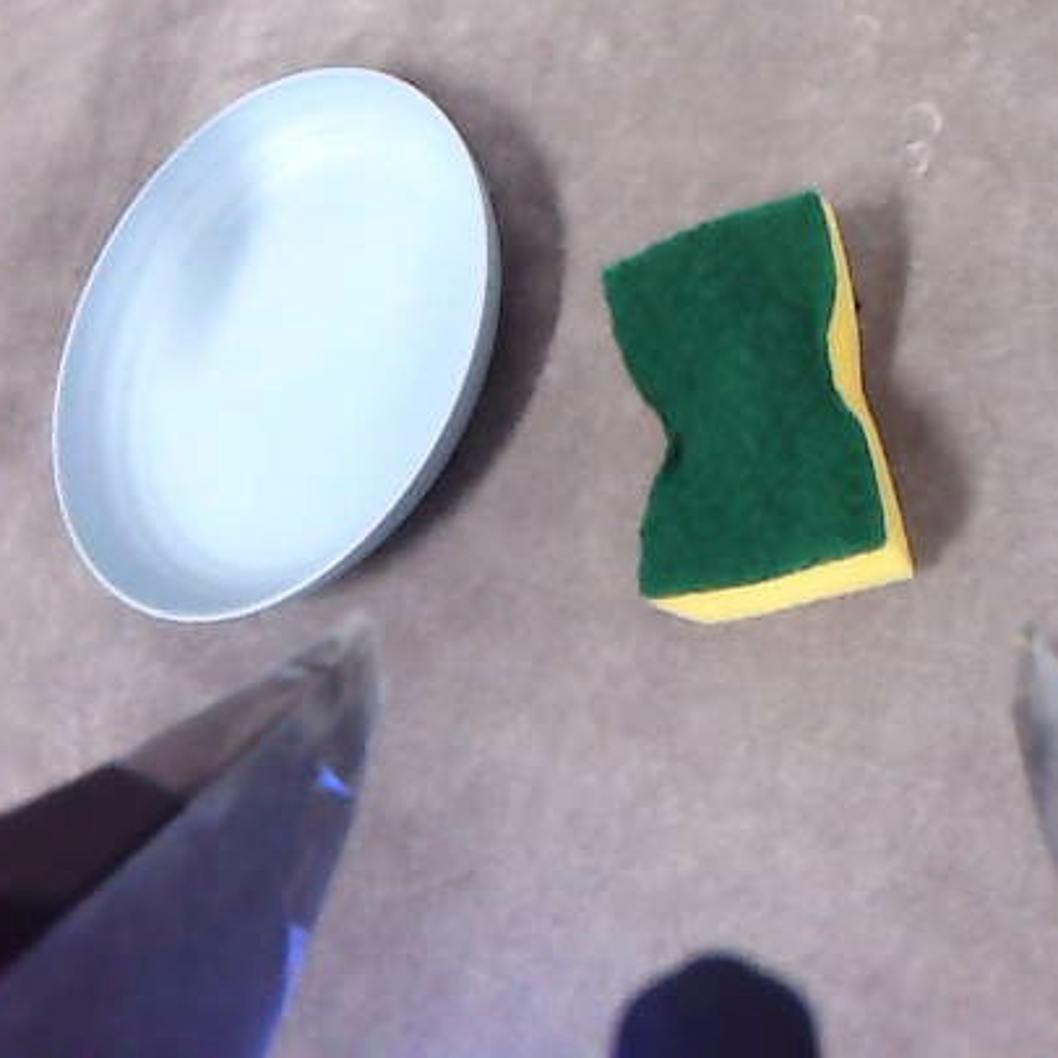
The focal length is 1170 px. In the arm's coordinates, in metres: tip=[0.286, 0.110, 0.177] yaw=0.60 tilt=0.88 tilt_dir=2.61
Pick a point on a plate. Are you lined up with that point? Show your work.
Plate: at (272, 342)
Going straight down, the gripper lands at: (1015, 799)
Gap right in the picture ≈ -0.250 m
Gap up in the picture ≈ 0.165 m
Picture right, in the arm's axes = (cos(yaw), sin(yaw)) = (cos(0.60), sin(0.60)) = (0.825, 0.565)
Picture up, in the arm's axes = (-sin(yaw), cos(yaw)) = (-0.565, 0.825)
Move = gap right × picture right + gap up × picture up = -0.250 × (0.825, 0.565) + 0.165 × (-0.565, 0.825) = (-0.299, -0.005) m
Goal = tip + move = (0.286, 0.110) + (-0.299, -0.005) = (-0.013, 0.105) m
Distance to move = √((-0.299)² + (-0.005)²) = 0.299 m
Lined up (within 0.02 m)? 0.299 ≥ 0.02, so no
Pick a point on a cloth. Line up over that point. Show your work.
Cloth: at (757, 413)
Going straight down, the gripper lands at: (1015, 799)
Gap right in the picture ≈ -0.047 m
Gap up in the picture ≈ 0.090 m
Picture right, in the arm's axes = (cos(yaw), sin(yaw)) = (cos(0.60), sin(0.60)) = (0.825, 0.565)
Picture up, in the arm's axes = (-sin(yaw), cos(yaw)) = (-0.565, 0.825)
Move = gap right × picture right + gap up × picture up = -0.047 × (0.825, 0.565) + 0.090 × (-0.565, 0.825) = (-0.090, 0.048) m
Goal = tip + move = (0.286, 0.110) + (-0.090, 0.048) = (0.196, 0.158) m
Distance to move = √((-0.090)² + 0.048²) = 0.102 m
Lined up before the move (within 0.02 m)? 0.102 ≥ 0.02, so no
